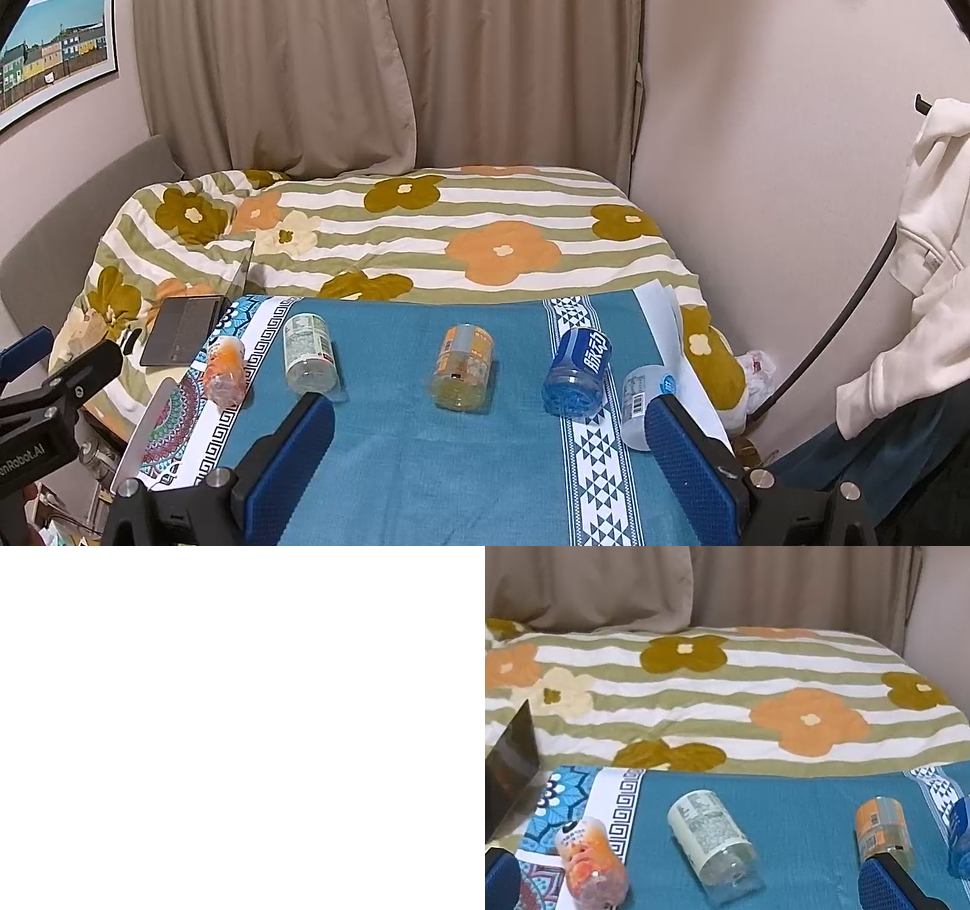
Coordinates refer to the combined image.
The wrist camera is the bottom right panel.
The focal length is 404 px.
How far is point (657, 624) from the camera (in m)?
1.41
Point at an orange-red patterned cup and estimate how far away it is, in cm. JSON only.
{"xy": [590, 860], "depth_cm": 35.4}
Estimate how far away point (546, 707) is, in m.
1.03
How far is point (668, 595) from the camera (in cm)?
135.5
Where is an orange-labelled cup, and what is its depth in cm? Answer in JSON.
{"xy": [880, 828], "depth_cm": 38.3}
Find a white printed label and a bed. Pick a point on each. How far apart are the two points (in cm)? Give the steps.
White printed label: pixel (713, 841), depth ≈ 37.4 cm
Bed: pixel (629, 690), depth ≈ 109.1 cm
Offset across the image ≈ 29.9 cm
Depth offset = 109.1 − 37.4 = 71.7 cm
Distance = √(offset across the image² + depth offset²) = √(29.9² + 71.7²) = 77.7 cm
